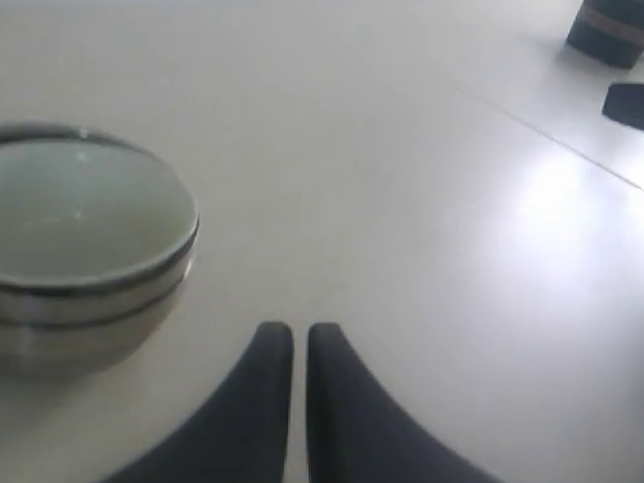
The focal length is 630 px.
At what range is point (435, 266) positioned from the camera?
1.665 feet

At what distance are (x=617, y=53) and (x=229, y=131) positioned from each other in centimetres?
103.2

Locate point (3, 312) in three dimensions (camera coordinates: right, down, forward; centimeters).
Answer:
(-13.4, 3.0, 26.6)

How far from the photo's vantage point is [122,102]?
0.57m

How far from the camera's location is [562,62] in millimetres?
1129

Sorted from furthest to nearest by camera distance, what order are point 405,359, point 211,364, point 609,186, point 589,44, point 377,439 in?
1. point 589,44
2. point 609,186
3. point 405,359
4. point 211,364
5. point 377,439

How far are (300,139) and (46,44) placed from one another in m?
0.27

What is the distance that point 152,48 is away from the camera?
68.3 cm

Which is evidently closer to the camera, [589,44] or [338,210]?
[338,210]

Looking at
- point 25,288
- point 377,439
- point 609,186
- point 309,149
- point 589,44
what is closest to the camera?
point 377,439

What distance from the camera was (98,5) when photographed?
2.388 feet

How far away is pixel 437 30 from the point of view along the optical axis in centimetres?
106.6

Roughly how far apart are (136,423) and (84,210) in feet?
0.41

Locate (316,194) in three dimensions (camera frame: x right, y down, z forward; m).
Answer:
(-0.004, -0.040, 0.542)

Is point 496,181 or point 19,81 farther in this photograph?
point 496,181

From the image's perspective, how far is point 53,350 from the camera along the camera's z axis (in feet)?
0.92

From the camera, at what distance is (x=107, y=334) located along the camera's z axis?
28.7cm

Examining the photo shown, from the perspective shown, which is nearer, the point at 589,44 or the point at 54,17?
the point at 54,17

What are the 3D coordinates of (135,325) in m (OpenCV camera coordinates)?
(-0.087, 0.039, 0.295)

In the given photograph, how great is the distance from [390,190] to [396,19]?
1.853 ft

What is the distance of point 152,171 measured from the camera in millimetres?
354

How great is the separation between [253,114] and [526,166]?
0.31m
